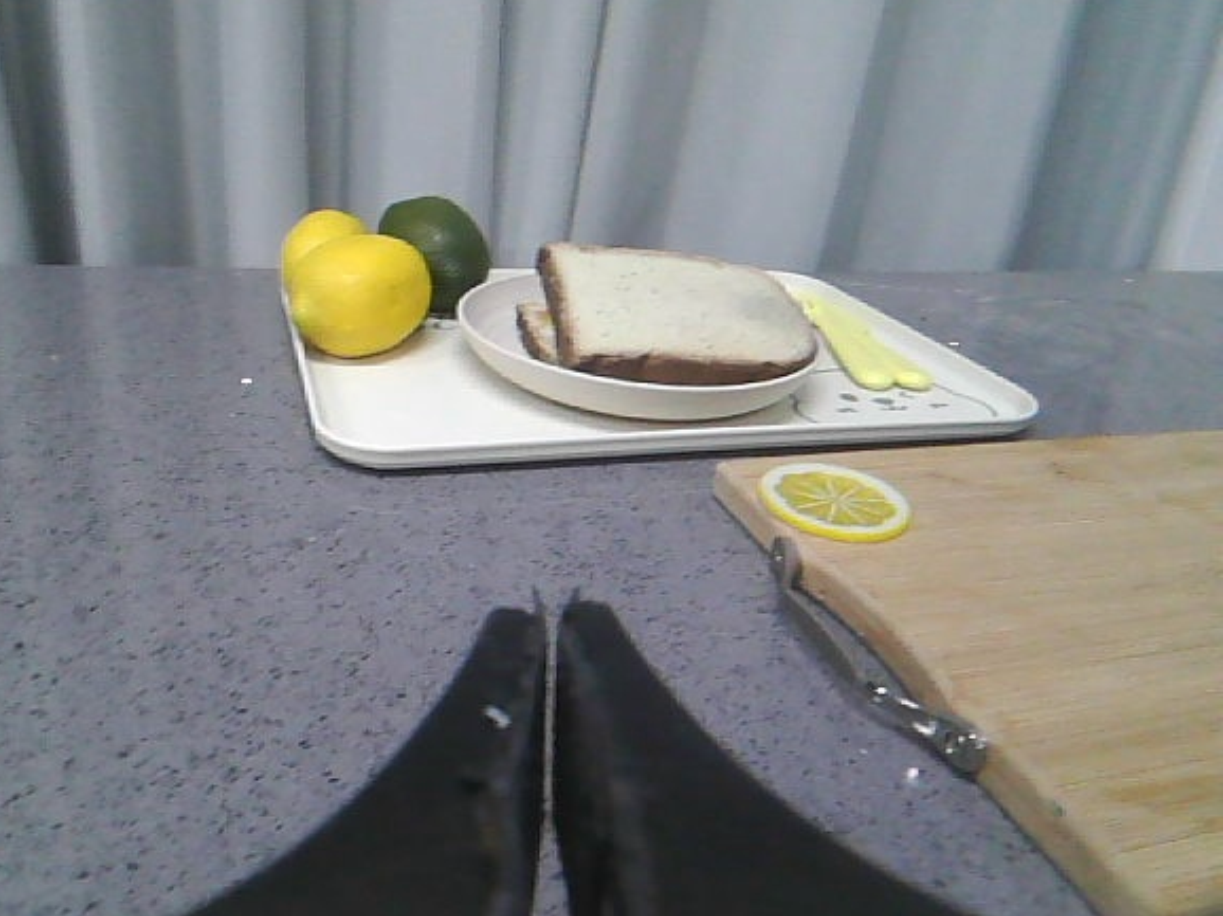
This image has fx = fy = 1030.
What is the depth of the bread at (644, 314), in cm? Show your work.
True size ≈ 13.8 cm
Edges: (548, 306), (812, 330)
Apparent size = √((812 - 548)² + (330 - 306)²) = 265 px
Distance = focal length · true size / apparent size = 1030 · 13.8 / 265 = 53.6 cm
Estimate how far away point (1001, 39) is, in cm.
82.3
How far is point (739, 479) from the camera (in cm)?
43.0
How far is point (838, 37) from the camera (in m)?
0.774
